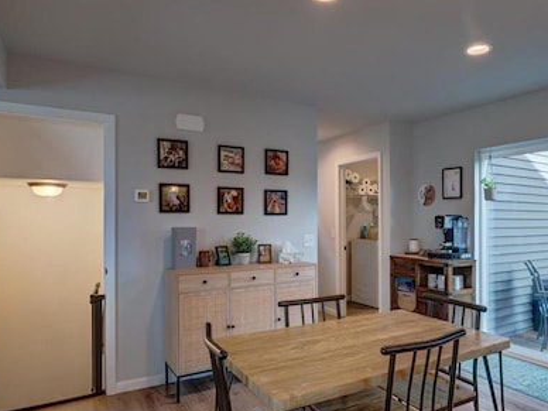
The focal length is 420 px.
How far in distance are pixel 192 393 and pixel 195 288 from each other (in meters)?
0.85

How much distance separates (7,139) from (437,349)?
12.7 feet

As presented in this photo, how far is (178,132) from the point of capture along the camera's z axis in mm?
3770

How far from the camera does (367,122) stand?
5042mm

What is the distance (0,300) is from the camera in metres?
4.84

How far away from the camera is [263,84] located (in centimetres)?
370

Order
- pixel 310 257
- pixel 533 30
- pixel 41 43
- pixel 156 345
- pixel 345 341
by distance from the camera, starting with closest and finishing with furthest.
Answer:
pixel 345 341 → pixel 533 30 → pixel 41 43 → pixel 156 345 → pixel 310 257

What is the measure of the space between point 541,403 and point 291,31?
3.13 m

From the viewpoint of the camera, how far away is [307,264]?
3.76m

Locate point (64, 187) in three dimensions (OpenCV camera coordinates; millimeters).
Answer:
(-2216, -185, 4799)

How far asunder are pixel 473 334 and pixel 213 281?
2.01 metres

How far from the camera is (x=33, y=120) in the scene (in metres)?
3.67

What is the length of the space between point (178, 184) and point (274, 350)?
220cm

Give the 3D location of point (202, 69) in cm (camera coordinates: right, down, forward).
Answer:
(-54, -106, 342)

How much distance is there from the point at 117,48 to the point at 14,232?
2.84 m

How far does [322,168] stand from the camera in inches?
253

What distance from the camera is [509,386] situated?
3.11m

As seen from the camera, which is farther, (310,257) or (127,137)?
(310,257)

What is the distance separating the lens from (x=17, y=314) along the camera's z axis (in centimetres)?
493

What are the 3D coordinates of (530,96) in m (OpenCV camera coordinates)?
(2.37, -1.01, 3.64)

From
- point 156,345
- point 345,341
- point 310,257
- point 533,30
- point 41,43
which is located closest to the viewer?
point 345,341

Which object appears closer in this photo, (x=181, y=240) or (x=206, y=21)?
(x=206, y=21)
